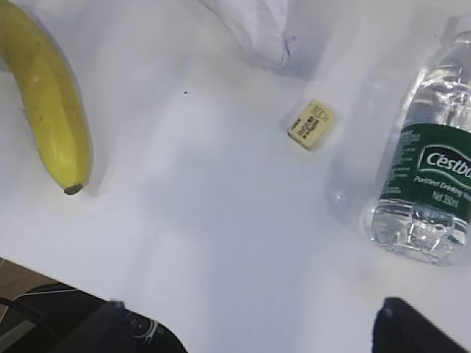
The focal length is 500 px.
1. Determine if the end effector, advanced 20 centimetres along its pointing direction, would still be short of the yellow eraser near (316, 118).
yep
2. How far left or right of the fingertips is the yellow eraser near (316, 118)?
right: 55 millimetres
